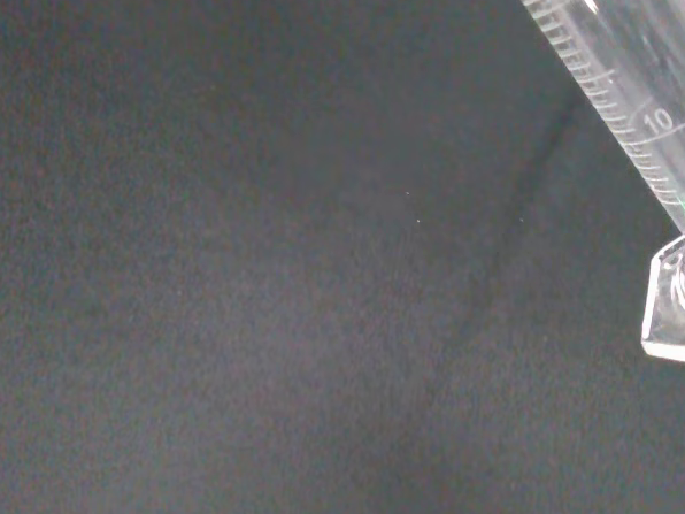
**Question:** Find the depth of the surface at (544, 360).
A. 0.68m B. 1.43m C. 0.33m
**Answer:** C. 0.33m

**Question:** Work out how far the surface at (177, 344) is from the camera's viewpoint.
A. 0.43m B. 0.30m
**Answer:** B. 0.30m

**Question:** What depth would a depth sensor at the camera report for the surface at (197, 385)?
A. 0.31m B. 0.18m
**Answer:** A. 0.31m

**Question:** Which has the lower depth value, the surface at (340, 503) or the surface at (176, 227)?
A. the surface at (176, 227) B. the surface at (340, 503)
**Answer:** A. the surface at (176, 227)

